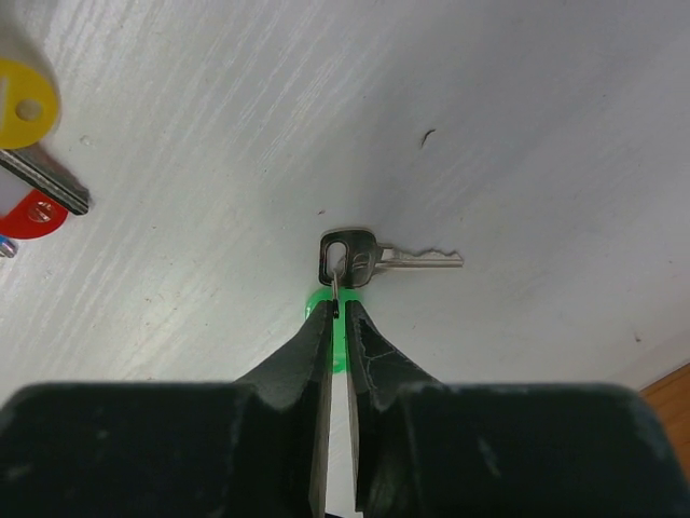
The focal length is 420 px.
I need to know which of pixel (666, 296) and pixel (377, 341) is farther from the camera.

pixel (666, 296)

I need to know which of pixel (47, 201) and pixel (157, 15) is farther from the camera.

pixel (47, 201)

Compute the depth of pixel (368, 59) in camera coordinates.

109 mm

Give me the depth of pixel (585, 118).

123 mm

